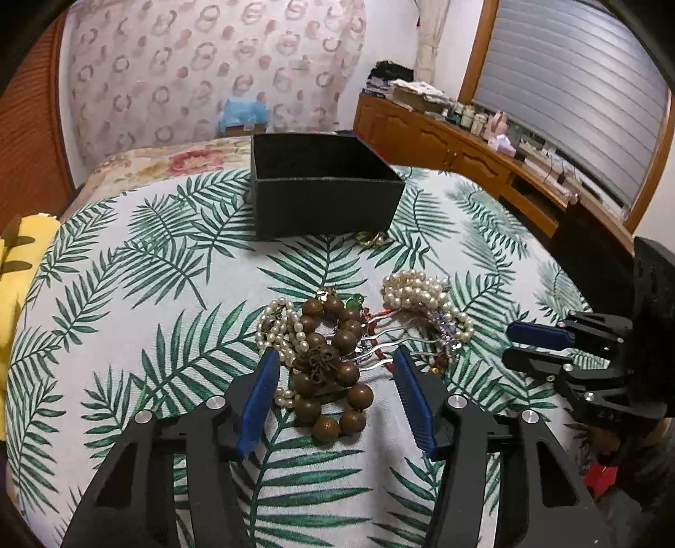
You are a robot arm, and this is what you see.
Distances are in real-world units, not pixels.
Tell me the distance between pixel (505, 394) and pixel (361, 252). Answer in a sentence.
That's roughly 16.9 cm.
Give the 3D distance separating pixel (226, 106) and pixel (170, 188). Tell me briefly.
Looks like 187.2 cm.
Hey, which is nearer the camera, pixel (481, 415) or pixel (170, 188)? Answer in a sentence.
Pixel (481, 415) is closer.
